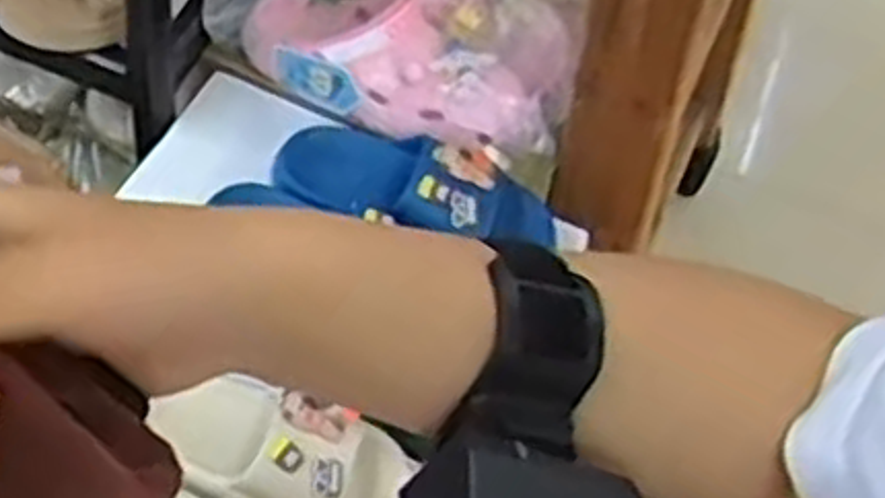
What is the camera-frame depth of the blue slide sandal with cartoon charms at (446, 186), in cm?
90.8
